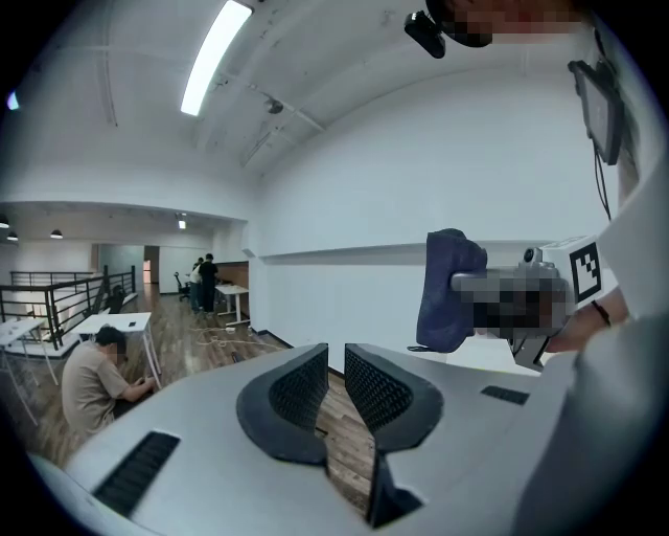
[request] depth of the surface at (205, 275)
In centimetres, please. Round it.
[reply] roughly 376 cm
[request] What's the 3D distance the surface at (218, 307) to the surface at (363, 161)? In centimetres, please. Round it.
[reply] roughly 511 cm
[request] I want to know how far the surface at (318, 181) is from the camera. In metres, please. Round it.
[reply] roughly 1.73 m
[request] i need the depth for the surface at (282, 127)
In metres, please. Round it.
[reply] roughly 1.67 m
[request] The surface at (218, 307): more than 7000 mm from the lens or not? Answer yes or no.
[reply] no
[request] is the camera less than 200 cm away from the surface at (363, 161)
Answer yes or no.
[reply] yes
